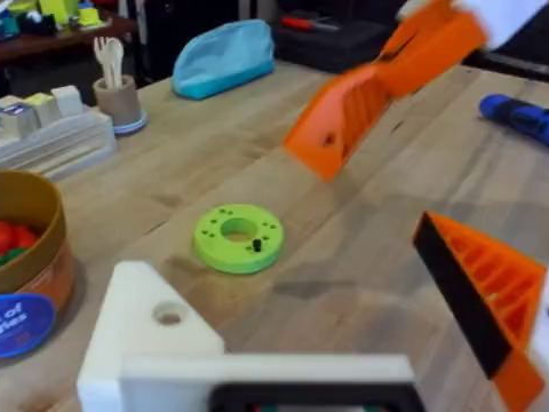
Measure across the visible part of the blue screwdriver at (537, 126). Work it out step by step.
Physical size ≈ 4.3 cm
Edges: (532, 139), (545, 109)
Size in the image = √((545 − 532)² + (139 − 109)²) = 33 px
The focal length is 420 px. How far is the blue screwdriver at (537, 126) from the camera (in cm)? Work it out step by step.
Distance from the camera = focal length × physical size ÷ size in the image = 420 × 4.3 ÷ 33 = 54.7 cm
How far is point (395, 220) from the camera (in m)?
0.455
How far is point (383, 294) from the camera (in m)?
0.372
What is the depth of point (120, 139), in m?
0.607
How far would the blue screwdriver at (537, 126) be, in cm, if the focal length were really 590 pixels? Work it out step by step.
Distance from the camera = focal length × physical size ÷ size in the image = 590 × 4.3 ÷ 33 = 76.9 cm
